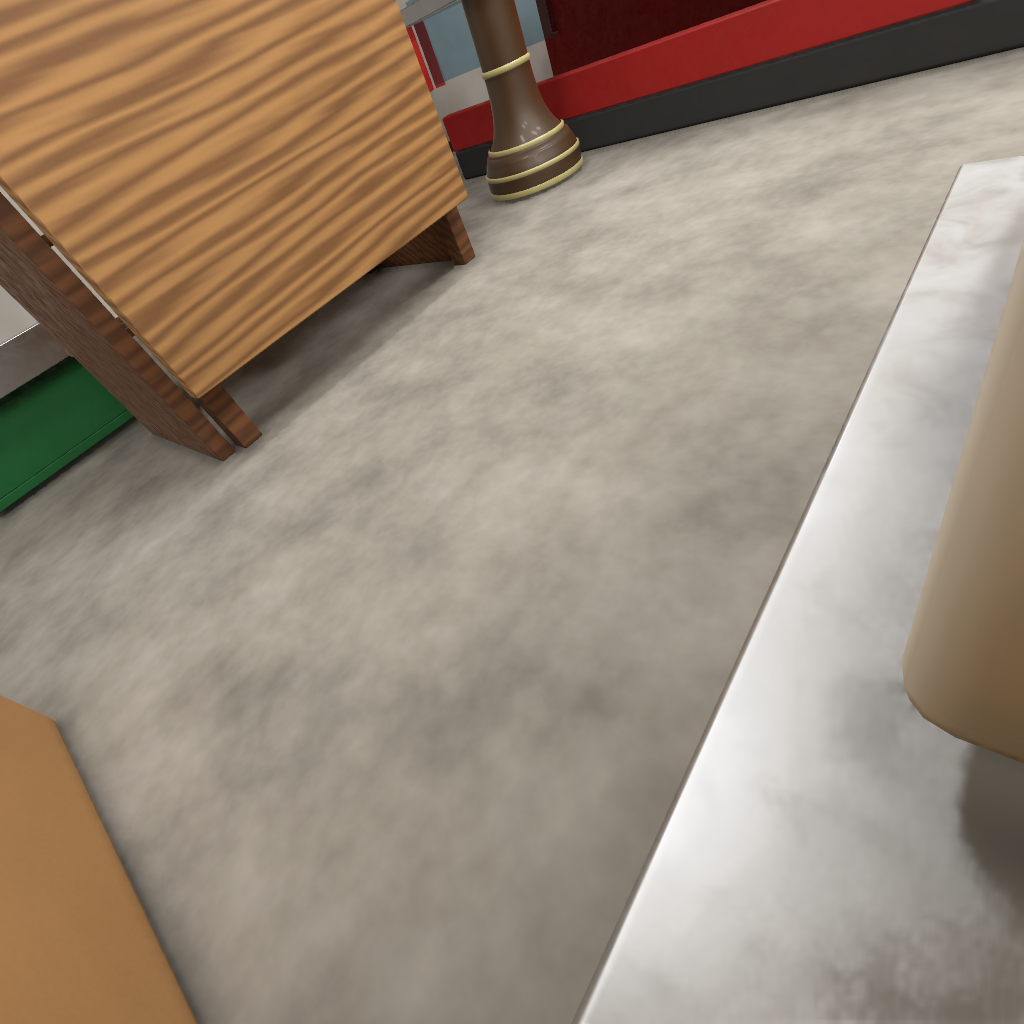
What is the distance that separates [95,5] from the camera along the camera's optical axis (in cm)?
126.7

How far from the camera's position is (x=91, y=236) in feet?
4.442

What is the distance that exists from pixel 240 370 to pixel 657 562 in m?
2.342

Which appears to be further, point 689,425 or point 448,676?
point 689,425

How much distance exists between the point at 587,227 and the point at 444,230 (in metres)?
0.637

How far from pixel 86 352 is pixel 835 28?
10.404ft

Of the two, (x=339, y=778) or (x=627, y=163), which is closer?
(x=339, y=778)

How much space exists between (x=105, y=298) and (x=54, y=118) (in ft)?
1.308

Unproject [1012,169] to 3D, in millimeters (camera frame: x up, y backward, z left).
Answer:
(348, -534, -508)

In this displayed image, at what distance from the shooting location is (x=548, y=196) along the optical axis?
2.732m

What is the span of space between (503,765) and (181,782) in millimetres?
627

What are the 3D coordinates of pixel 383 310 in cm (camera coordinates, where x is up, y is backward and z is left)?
(91.5, -238.8, 58.3)

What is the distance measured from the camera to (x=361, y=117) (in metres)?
1.812

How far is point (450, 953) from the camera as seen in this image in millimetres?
640

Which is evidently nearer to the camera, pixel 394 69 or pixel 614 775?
pixel 614 775

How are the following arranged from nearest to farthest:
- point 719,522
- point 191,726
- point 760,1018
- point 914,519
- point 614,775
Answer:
point 760,1018, point 914,519, point 614,775, point 719,522, point 191,726

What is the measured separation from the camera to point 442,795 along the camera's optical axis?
77.6 centimetres

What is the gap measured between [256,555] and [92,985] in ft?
2.971

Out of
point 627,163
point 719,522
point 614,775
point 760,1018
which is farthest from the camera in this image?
point 627,163

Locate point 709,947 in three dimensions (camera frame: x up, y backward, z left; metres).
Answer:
(-0.178, -0.215, -0.081)

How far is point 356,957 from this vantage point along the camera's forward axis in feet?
2.202

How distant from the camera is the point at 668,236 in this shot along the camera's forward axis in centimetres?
186.7

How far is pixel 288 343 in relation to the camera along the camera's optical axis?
2.539 metres
